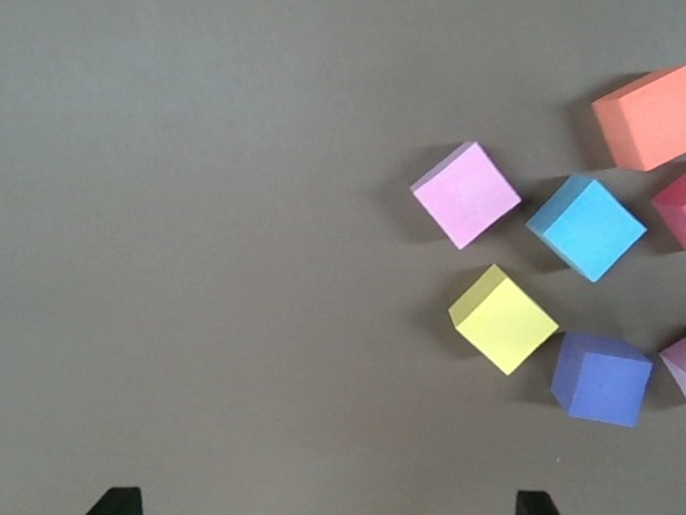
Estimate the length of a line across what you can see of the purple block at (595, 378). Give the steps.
Physical span ~ 7.7 cm
Endpoints: (556, 368), (644, 391)
Apparent span = sqrt((644 - 556)**2 + (391 - 368)**2) = 91 px
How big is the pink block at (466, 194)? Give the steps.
Physical span ~ 6.3 cm
Endpoints: (441, 163), (490, 224)
Apparent span = sqrt((490 - 441)**2 + (224 - 163)**2) = 78 px
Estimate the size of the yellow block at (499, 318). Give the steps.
Physical span ~ 7.8 cm
Endpoints: (469, 288), (532, 351)
Apparent span = sqrt((532 - 469)**2 + (351 - 288)**2) = 89 px
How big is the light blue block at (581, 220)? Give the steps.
Physical span ~ 7.3 cm
Endpoints: (554, 195), (618, 256)
Apparent span = sqrt((618 - 554)**2 + (256 - 195)**2) = 88 px
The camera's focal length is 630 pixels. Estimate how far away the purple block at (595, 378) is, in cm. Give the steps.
Distance = focal length * physical span / apparent span = 630 * 7.7 / 91 = 53.3 cm
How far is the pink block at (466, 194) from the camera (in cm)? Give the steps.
Distance = focal length * physical span / apparent span = 630 * 6.3 / 78 = 50.9 cm
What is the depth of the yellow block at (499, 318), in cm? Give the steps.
Distance = focal length * physical span / apparent span = 630 * 7.8 / 89 = 55.2 cm
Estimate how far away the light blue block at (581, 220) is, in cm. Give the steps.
Distance = focal length * physical span / apparent span = 630 * 7.3 / 88 = 52.3 cm
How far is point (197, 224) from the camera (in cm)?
57.2
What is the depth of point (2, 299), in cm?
59.1
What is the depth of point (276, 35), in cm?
53.5
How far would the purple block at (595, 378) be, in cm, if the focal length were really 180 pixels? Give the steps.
Distance = focal length * physical span / apparent span = 180 * 7.7 / 91 = 15.2 cm
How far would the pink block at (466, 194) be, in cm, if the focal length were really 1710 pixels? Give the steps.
Distance = focal length * physical span / apparent span = 1710 * 6.3 / 78 = 138.1 cm
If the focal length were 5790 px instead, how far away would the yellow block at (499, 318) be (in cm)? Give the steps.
Distance = focal length * physical span / apparent span = 5790 * 7.8 / 89 = 507.4 cm
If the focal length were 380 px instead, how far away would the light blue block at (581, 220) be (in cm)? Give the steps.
Distance = focal length * physical span / apparent span = 380 * 7.3 / 88 = 31.5 cm
